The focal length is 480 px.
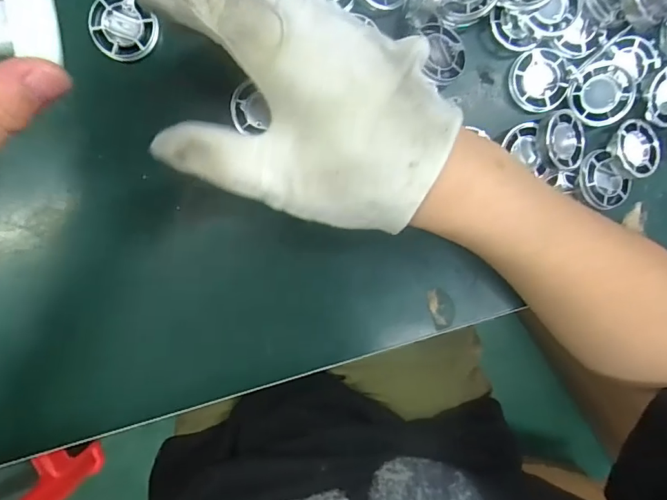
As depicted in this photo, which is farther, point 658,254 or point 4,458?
point 4,458

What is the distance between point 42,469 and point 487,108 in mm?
1069

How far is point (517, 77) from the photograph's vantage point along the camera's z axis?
0.31 m

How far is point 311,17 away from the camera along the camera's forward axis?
0.19m

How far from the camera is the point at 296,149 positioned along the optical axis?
19.8cm

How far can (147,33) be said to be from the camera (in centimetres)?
28.9

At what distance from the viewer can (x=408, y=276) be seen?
1.082 ft

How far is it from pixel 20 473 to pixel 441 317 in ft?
3.90

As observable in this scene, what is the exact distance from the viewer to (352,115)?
0.19m

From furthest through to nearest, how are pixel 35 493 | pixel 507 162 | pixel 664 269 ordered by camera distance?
pixel 35 493
pixel 664 269
pixel 507 162

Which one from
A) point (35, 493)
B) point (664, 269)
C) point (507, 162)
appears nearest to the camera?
point (507, 162)

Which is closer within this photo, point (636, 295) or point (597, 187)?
point (636, 295)

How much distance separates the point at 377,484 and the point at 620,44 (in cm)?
35.9

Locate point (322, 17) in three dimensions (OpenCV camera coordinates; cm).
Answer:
(-0.5, -9.5, 19.6)

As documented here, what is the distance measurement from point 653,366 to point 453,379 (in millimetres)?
185

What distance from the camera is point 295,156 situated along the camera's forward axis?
0.653ft

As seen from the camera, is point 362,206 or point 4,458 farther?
point 4,458

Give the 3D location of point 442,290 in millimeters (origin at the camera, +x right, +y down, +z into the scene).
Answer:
(74, 28, 326)

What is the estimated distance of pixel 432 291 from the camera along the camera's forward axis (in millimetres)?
327

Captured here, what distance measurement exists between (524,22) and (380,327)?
21.9 cm

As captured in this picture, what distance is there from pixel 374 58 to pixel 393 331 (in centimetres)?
19.3

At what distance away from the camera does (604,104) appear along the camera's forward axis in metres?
0.31

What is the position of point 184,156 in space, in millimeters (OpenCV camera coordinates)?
(-64, -40, 205)
